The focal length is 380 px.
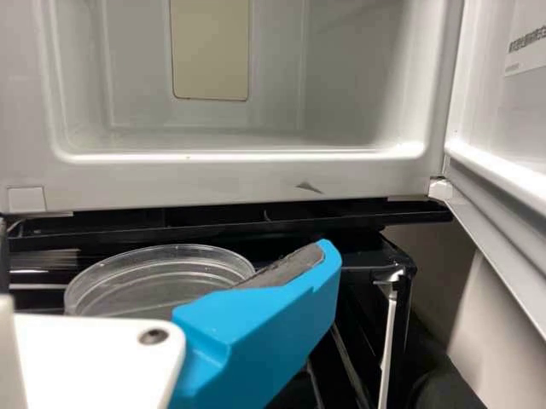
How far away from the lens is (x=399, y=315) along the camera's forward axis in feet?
0.900

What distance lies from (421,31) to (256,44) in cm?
26.0

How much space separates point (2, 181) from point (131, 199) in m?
0.072

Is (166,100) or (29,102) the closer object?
(29,102)

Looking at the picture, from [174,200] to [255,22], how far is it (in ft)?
1.103

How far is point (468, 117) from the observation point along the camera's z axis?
244 millimetres

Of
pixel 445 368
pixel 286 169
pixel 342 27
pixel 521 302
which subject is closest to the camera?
pixel 521 302

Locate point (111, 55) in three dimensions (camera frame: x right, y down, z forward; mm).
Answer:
(-191, -174, 457)

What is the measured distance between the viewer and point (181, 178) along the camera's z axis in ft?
0.826

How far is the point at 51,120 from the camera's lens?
0.741 feet

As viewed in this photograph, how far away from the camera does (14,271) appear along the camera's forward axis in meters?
0.256

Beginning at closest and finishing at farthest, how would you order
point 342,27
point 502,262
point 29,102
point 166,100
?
point 502,262, point 29,102, point 342,27, point 166,100

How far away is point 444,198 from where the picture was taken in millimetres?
290

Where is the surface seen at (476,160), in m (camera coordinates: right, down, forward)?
(0.094, -0.020, 0.179)

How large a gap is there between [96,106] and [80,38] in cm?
9.8

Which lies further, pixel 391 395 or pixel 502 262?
pixel 391 395

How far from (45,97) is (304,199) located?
17.4 centimetres

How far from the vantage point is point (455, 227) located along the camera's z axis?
347 millimetres

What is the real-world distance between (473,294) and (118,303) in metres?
0.273

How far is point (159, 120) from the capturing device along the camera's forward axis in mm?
495

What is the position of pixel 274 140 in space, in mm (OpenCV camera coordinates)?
(2, -80, 485)

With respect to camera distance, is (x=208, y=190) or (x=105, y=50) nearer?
(x=208, y=190)

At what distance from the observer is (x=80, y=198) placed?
23.8cm
